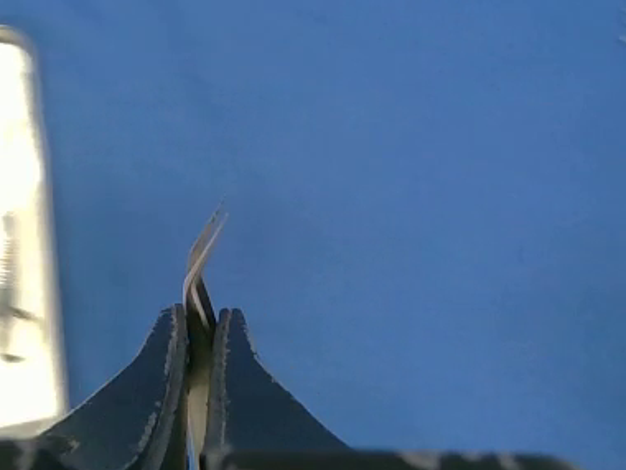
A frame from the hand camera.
1. What's the camera's distance to the surface at column 569, row 304 (cm)? Return JSON.
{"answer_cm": 43.2}
2. The surface at column 577, row 404 closer than 91 cm to the lens? Return JSON.
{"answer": true}
3. Estimate the distance from the camera to the surface at column 193, row 324. (in cm) Return JSON.
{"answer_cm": 12.8}
